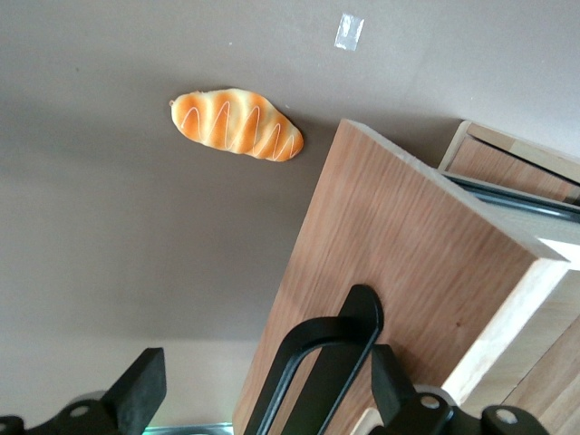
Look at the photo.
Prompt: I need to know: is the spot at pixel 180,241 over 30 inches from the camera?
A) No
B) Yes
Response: A

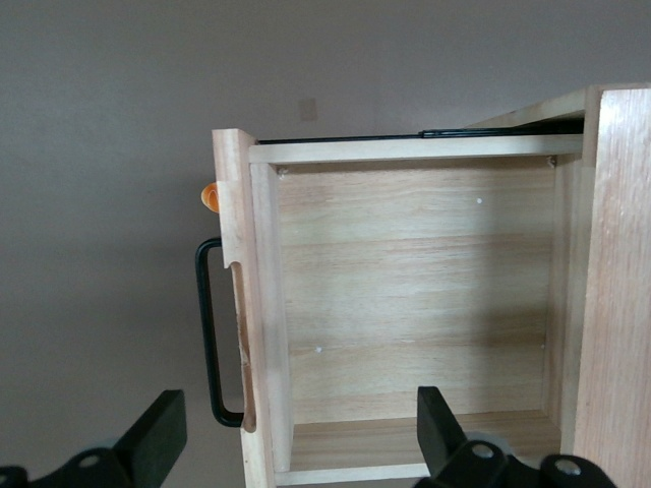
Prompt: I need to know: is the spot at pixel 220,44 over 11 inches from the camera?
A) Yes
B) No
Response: A

